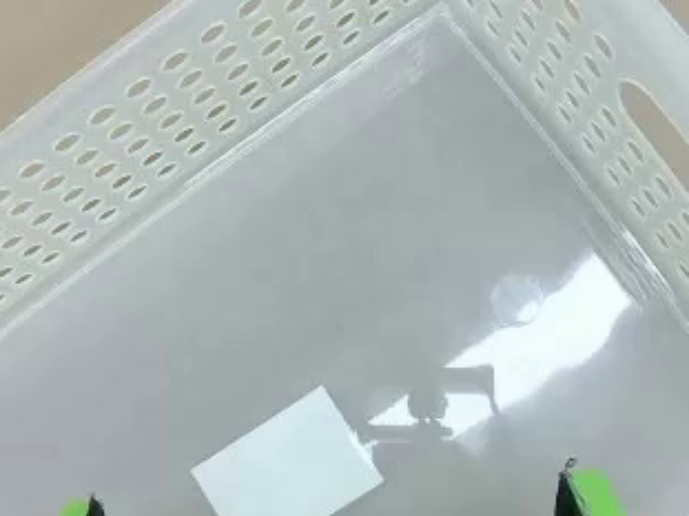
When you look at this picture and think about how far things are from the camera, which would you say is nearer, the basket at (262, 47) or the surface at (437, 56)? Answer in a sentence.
That would be the basket at (262, 47).
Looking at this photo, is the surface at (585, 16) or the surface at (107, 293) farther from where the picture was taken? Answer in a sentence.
The surface at (107, 293) is further away.
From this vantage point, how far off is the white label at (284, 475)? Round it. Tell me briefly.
Around 0.24m.
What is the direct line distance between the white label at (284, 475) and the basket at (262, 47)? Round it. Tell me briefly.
Just about 0.13m.
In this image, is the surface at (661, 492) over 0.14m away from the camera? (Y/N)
Y
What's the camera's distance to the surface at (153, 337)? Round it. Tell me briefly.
0.25m from the camera.
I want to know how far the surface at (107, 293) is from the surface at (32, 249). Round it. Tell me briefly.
Around 0.03m, point to point.
